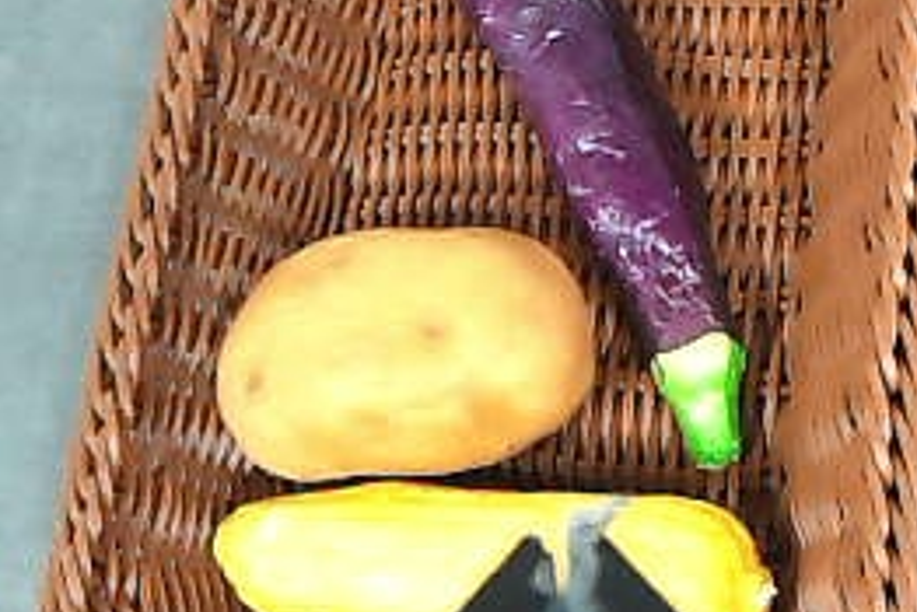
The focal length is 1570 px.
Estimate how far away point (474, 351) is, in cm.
35.4
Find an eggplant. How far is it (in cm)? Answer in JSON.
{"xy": [586, 131], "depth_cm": 38.4}
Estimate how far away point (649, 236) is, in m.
0.379
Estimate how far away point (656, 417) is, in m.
0.399
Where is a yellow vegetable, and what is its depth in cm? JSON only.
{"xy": [418, 564], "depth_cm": 35.8}
